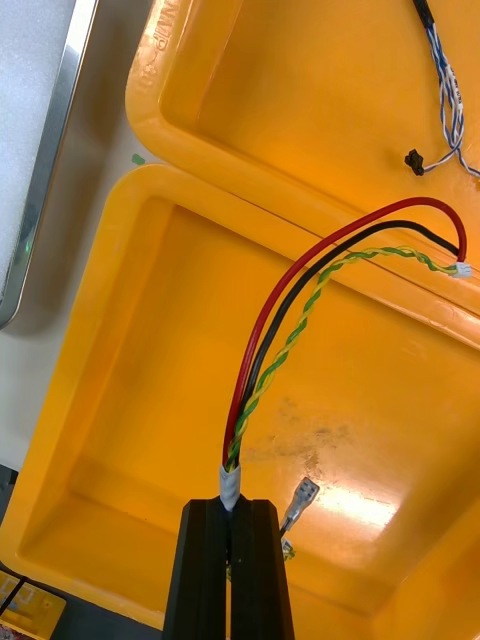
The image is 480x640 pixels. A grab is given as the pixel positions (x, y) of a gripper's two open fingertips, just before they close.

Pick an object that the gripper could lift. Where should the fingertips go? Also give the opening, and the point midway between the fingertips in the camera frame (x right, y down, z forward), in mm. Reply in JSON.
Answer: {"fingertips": [[392, 178], [429, 147]], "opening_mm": 25, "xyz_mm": [102, -89, 224]}

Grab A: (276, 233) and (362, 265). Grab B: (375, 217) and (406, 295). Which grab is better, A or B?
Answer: A

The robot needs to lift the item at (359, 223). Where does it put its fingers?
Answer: [[321, 176], [355, 313]]

